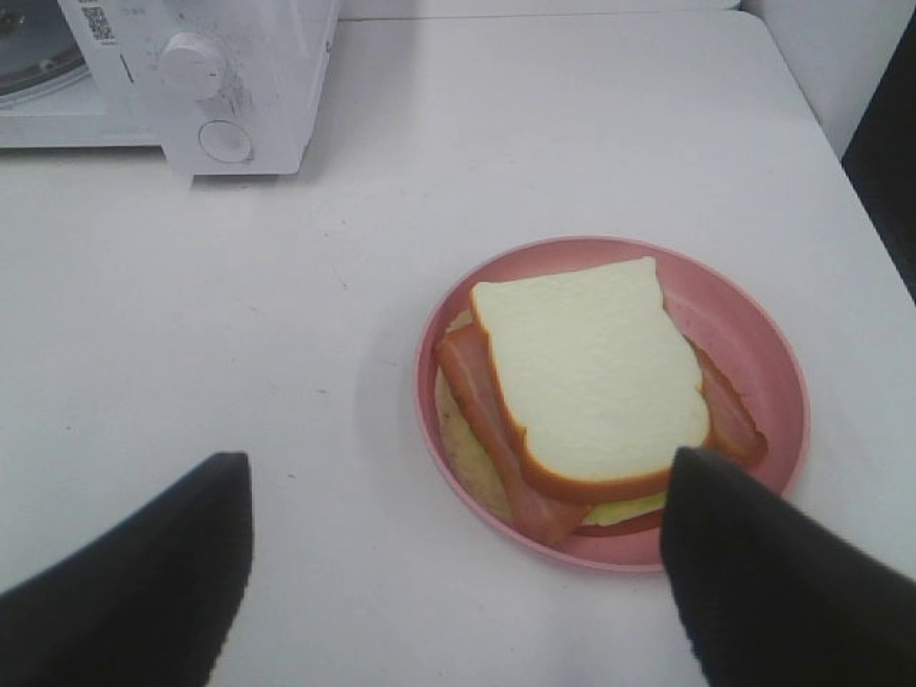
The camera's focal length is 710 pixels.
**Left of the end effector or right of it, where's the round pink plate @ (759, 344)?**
Right

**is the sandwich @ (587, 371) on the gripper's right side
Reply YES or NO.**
YES

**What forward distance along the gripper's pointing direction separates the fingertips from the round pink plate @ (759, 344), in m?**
0.274 m

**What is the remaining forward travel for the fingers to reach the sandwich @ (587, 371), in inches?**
8.9 in

